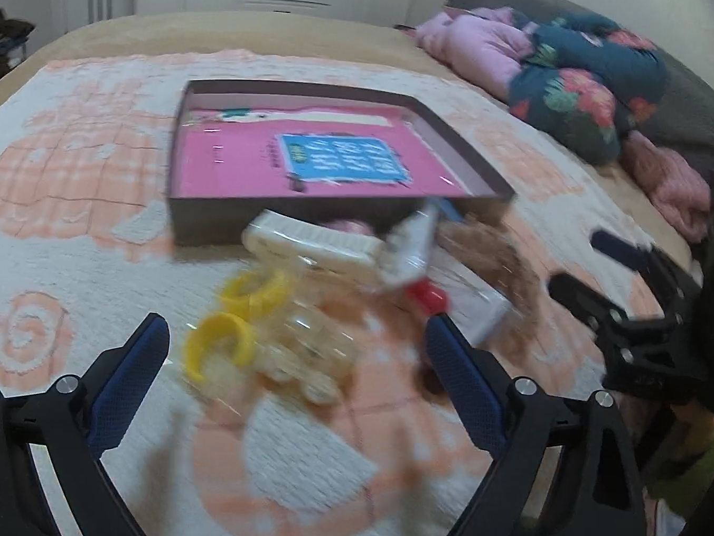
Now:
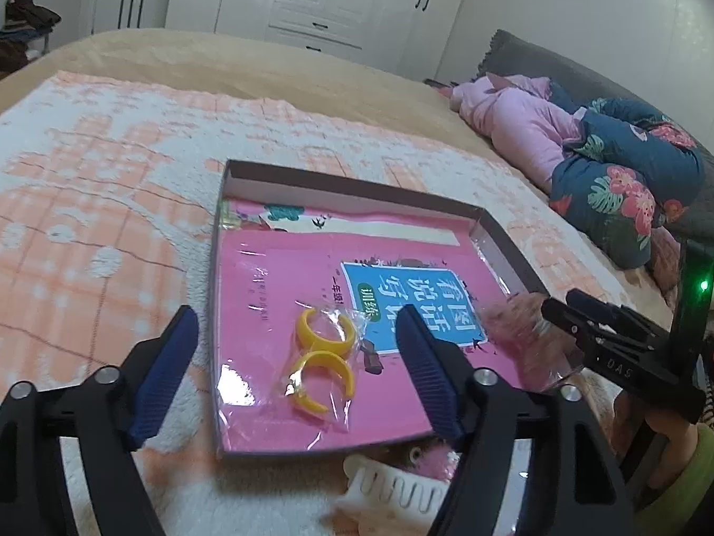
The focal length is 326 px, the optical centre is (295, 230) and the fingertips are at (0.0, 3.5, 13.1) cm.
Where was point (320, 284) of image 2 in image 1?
[259, 145]
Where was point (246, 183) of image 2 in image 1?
[205, 96]
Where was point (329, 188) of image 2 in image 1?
[271, 92]
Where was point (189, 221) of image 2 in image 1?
[165, 125]
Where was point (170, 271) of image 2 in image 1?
[151, 150]
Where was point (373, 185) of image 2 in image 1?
[307, 84]
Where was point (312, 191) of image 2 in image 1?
[257, 95]
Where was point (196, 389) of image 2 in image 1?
[164, 207]
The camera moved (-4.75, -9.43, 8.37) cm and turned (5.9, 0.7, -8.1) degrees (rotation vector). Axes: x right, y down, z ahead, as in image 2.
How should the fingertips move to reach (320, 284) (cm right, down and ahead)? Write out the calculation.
Same point in image 1: (259, 145)
Lens distortion: small
Without the rotation = (259, 145) rotated by (-5.9, -0.7, 8.1) degrees = (266, 175)
Parallax in y = 175 − 284 = -109 px
Pixels from centre = 175 − 230 = -55 px
Depth = (focal length × move down − pixels from centre × move ahead) / parallax = (326 × (-9.43) − (-55) × 8.37) / (-109) = (-3074.18 − (-460.35)) / (-109) = -2613.83 / (-109) = 24.0 cm
Right of the camera = (x − centre x) × depth / focal length = (320 − 295) × 24.0 / 326 = 1.8 cm
Down from the camera = (y − centre y) × depth / focal length = (284 − 230) × 24.0 / 326 = 4.0 cm
From the fingertips = (right, down, depth) − fingertips = (1.8, 4.0, 24.0) − (0.0, 3.5, 13.1) = (1.8, 0.5, 10.9) cm
Between the fingers? no
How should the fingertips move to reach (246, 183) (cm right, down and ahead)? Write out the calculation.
Same point in image 1: (205, 96)
Lens distortion: too large to triangulate
Depth by eye ≈ 28.5 cm
Right of the camera = (x − centre x) × depth / focal length = (246 − 295) × 28.5 / 326 = -4.3 cm
Down from the camera = (y − centre y) × depth / focal length = (183 − 230) × 28.5 / 326 = -4.1 cm
From the fingertips = (right, down, depth) − fingertips = (-4.3, -4.1, 28.5) − (0.0, 3.5, 13.1) = (-4.3, -7.6, 15.4) cm
Between the fingers? no
